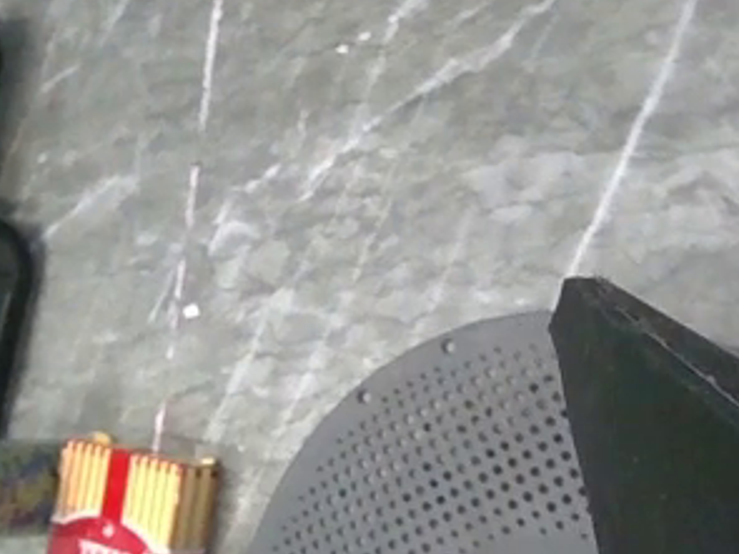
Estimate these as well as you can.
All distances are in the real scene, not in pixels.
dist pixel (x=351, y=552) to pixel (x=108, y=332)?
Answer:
19.9 centimetres.
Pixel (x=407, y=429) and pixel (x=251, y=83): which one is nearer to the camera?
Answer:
Pixel (x=407, y=429).
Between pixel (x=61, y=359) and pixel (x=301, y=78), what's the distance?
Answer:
16.8 centimetres.
